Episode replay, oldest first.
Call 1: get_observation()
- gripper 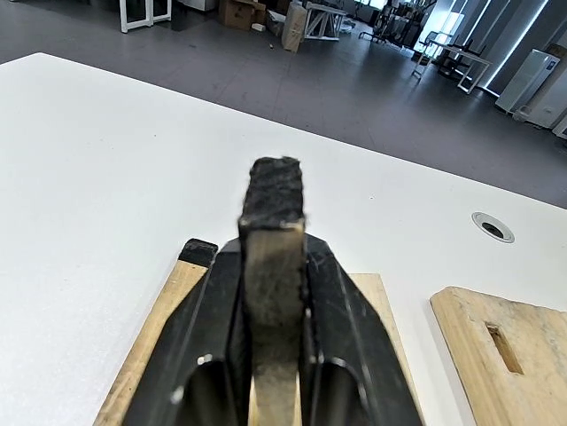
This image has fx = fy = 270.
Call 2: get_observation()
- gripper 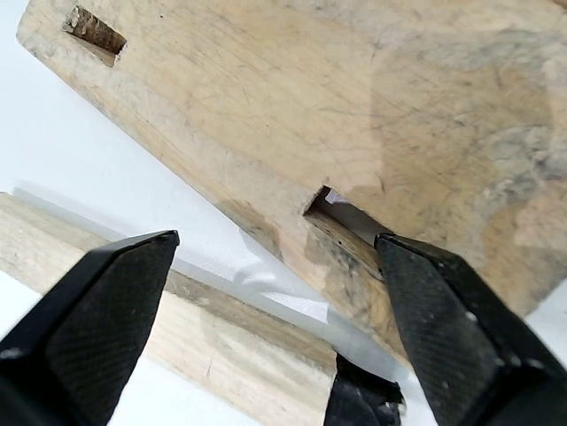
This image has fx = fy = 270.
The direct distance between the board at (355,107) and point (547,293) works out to 8 centimetres.
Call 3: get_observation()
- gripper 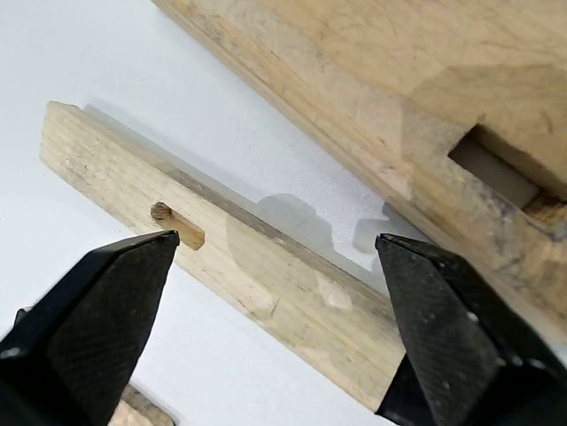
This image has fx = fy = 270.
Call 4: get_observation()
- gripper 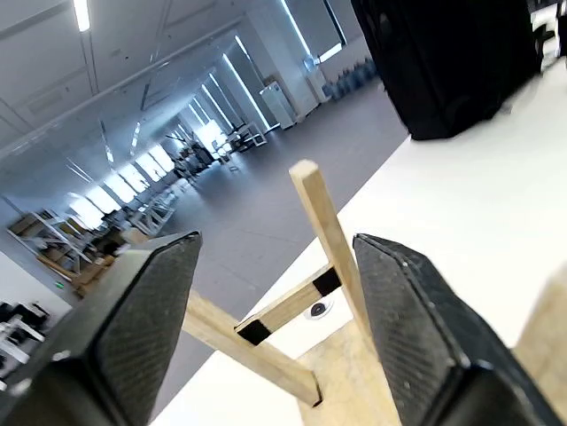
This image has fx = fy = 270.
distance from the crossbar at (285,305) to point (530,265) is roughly 26 centimetres
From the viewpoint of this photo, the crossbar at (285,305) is 25 centimetres away.
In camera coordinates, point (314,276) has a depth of 25 centimetres.
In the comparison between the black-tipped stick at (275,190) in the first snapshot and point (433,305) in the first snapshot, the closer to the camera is the black-tipped stick at (275,190) in the first snapshot.
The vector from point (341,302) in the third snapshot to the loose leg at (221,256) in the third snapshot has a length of 5 centimetres.
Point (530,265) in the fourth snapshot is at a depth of 28 centimetres.
